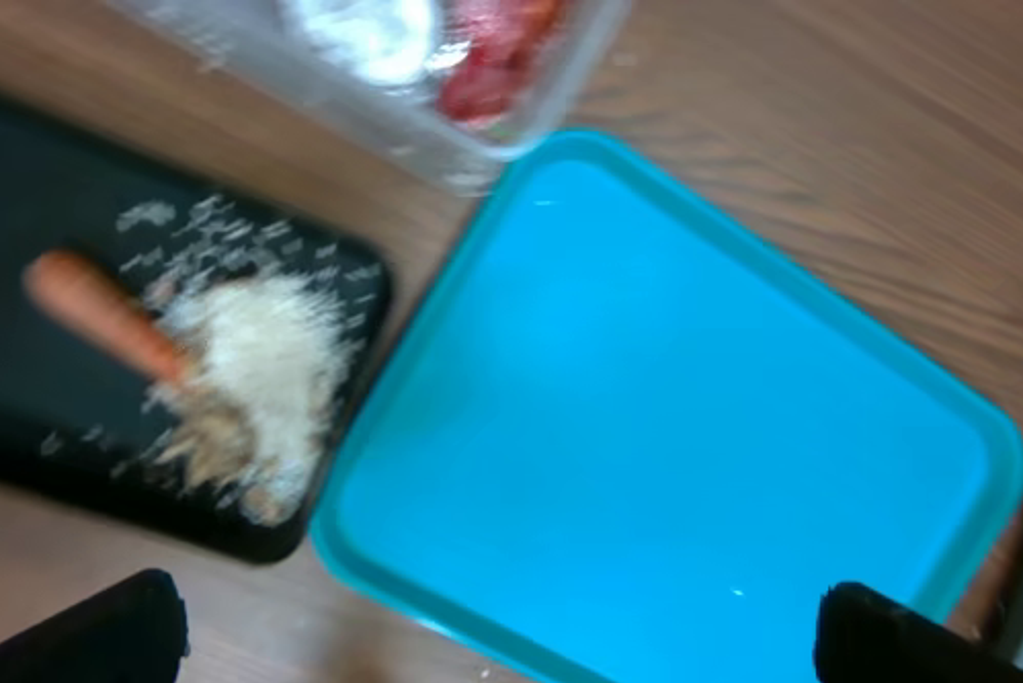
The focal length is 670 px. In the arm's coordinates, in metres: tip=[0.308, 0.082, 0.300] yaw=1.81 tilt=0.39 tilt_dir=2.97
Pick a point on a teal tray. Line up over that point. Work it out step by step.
Teal tray: at (657, 448)
Going straight down, the gripper lands at: (417, 375)
Gap right in the picture ≈ 0.150 m
Gap up in the picture ≈ -0.048 m
Picture right, in the arm's axes = (cos(yaw), sin(yaw)) = (cos(1.81), sin(1.81)) = (-0.237, 0.972)
Picture up, in the arm's axes = (-sin(yaw), cos(yaw)) = (-0.972, -0.237)
Move = gap right * picture right + gap up * picture up = 0.150 * (-0.237, 0.972) + (-0.048) * (-0.972, -0.237) = (0.011, 0.157) m
New position = tip + move = (0.308, 0.082) + (0.011, 0.157) = (0.319, 0.239) m
Length of the move = sqrt(0.011^2 + 0.157^2) = 0.157 m
Lined up before moving (within 0.02 m)? 0.157 >= 0.02, so no
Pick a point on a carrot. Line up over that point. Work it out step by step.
Carrot: at (74, 294)
Going straight down, the gripper lands at: (417, 375)
Gap right in the picture ≈ -0.174 m
Gap up in the picture ≈ 0.046 m
Picture right, in the arm's axes = (cos(yaw), sin(yaw)) = (cos(1.81), sin(1.81)) = (-0.237, 0.972)
Picture up, in the arm's axes = (-sin(yaw), cos(yaw)) = (-0.972, -0.237)
Move = gap right * picture right + gap up * picture up = -0.174 * (-0.237, 0.972) + 0.046 * (-0.972, -0.237) = (-0.003, -0.180) m
New position = tip + move = (0.308, 0.082) + (-0.003, -0.180) = (0.305, -0.098) m
Length of the move = sqrt((-0.003)^2 + (-0.180)^2) = 0.180 m
Lined up before moving (within 0.02 m)? 0.180 >= 0.02, so no
